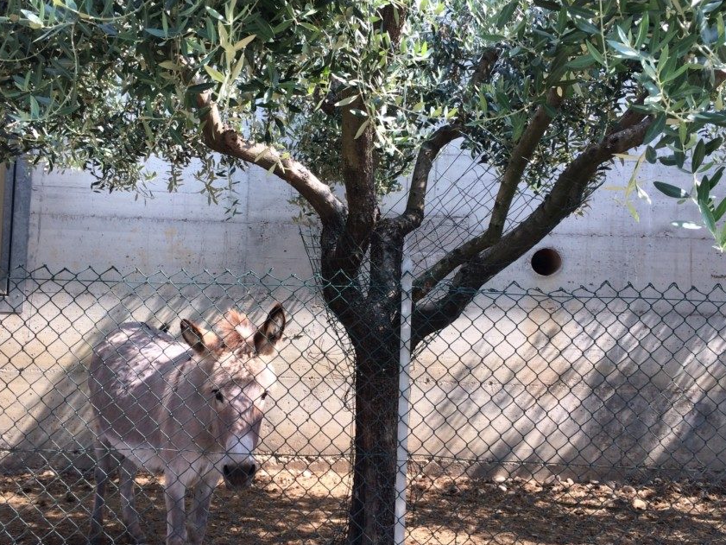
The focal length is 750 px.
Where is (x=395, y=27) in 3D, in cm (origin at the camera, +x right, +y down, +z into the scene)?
(15, -109, 333)

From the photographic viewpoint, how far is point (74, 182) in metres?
6.22

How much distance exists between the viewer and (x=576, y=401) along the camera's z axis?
20.8ft

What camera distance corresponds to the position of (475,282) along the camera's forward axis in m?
3.82

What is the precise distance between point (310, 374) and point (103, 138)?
2.75m

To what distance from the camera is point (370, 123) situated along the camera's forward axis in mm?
3138

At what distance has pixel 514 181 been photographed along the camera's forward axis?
11.4 ft

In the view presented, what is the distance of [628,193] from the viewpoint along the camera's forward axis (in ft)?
6.60

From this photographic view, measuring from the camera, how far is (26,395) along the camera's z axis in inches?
237

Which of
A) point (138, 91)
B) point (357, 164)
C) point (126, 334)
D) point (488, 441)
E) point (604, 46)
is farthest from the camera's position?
point (488, 441)

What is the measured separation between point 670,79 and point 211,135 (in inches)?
78.6

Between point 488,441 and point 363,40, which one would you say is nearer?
point 363,40

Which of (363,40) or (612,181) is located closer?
(363,40)

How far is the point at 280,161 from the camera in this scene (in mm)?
3255

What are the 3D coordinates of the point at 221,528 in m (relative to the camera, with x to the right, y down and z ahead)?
(-0.93, 1.68, 4.92)

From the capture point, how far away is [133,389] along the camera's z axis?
471 cm

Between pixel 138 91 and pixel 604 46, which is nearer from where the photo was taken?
pixel 604 46

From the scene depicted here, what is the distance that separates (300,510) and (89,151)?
281 centimetres

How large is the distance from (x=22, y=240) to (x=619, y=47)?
5.43 meters

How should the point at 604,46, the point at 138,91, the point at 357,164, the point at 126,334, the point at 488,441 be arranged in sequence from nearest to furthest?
the point at 604,46, the point at 138,91, the point at 357,164, the point at 126,334, the point at 488,441

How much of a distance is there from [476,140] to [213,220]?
286cm

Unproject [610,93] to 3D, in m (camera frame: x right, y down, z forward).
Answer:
(1.34, -0.97, 4.08)

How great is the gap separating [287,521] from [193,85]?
334 centimetres
